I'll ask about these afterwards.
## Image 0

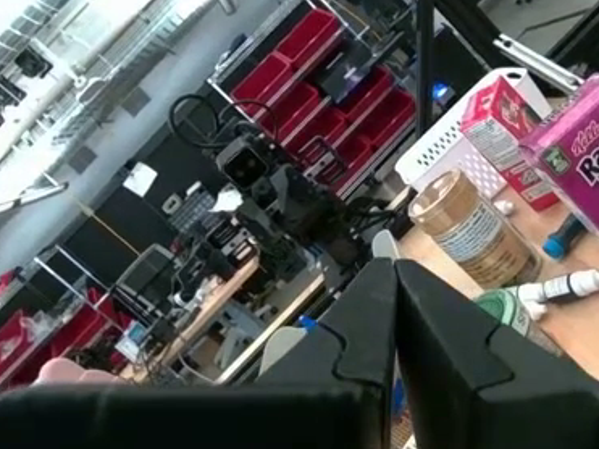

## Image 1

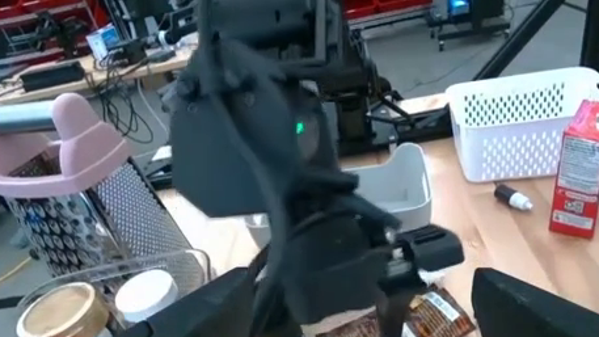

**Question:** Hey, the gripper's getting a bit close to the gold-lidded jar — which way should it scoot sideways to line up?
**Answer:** left

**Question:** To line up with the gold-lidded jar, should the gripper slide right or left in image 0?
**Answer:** right

